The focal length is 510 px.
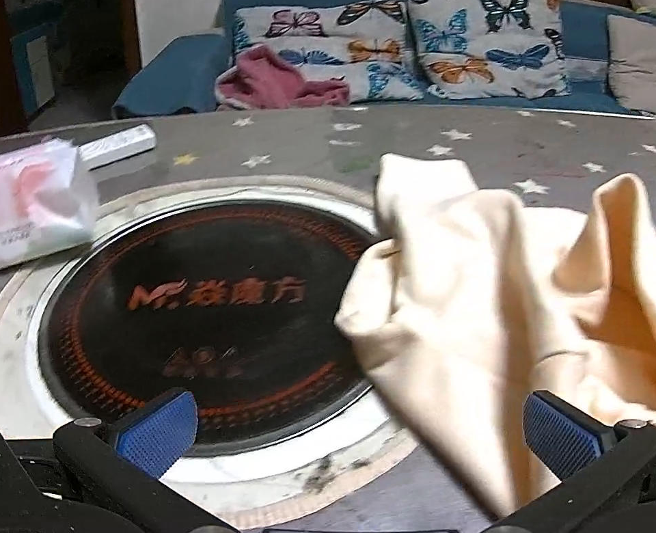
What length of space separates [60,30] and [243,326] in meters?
3.558

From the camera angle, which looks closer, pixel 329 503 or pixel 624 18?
pixel 329 503

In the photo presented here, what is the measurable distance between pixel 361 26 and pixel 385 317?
160.3 centimetres

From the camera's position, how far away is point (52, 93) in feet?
9.386

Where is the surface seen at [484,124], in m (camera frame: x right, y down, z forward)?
(0.173, -0.161, 0.536)

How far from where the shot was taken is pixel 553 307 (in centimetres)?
21.0

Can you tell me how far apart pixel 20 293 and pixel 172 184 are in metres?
0.168

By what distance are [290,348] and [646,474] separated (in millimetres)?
213

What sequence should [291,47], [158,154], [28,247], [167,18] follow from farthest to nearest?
1. [167,18]
2. [291,47]
3. [158,154]
4. [28,247]

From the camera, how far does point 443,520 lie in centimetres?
18.3

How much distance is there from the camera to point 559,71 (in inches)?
67.12

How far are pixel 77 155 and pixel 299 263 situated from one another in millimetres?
202

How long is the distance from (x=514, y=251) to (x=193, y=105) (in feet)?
3.516

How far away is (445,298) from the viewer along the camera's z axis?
0.265 meters

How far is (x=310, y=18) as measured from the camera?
1615 millimetres

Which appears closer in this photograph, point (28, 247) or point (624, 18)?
point (28, 247)

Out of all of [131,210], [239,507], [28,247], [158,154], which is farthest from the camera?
[158,154]

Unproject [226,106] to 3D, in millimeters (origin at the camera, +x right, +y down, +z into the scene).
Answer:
(-291, -450, 1374)

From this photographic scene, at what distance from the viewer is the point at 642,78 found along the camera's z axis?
1.687 metres

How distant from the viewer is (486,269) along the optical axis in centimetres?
28.0

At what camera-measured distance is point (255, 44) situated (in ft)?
5.252

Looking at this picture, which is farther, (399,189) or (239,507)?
(399,189)

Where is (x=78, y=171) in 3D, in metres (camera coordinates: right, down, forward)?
(-0.190, -0.072, 0.350)
